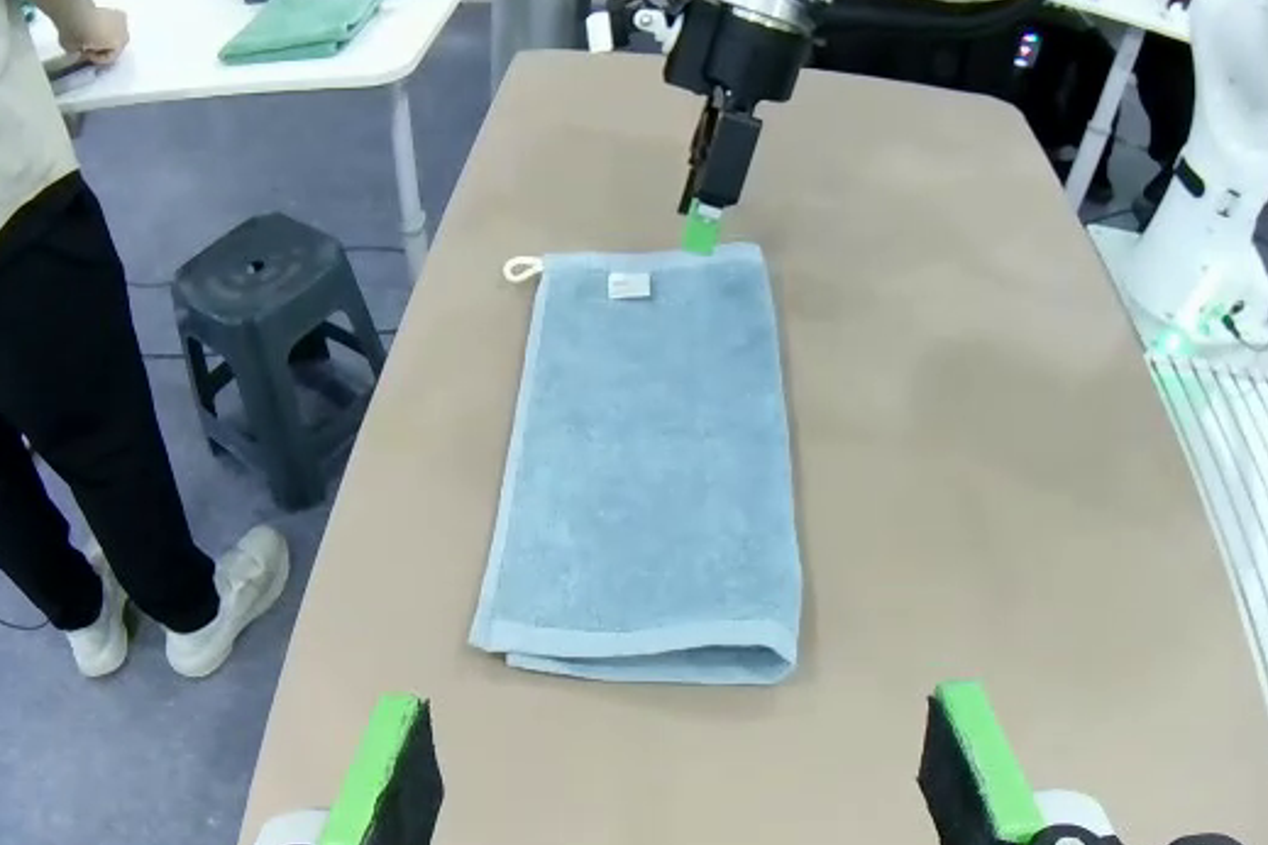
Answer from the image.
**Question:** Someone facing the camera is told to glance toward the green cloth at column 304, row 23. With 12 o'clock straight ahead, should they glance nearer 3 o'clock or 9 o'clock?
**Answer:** 3 o'clock

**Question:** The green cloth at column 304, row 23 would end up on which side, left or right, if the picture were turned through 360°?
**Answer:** left

